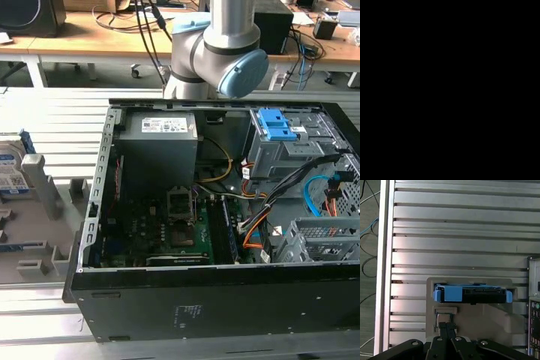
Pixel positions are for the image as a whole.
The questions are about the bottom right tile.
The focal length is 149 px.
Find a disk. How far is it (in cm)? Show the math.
Location: (473, 294)
Opposite edges: (433, 293), (511, 294)
Size in the image = sqrt((511 - 433)^2 + (294 - 293)^2) = 78 px
Actual size ≈ 11.3 cm
Distance = focal length * actual size / size in the image = 149 * 11.3 / 78 = 21.6 cm
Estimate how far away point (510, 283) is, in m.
0.377
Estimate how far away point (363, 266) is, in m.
1.206
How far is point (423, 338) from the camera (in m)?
0.370
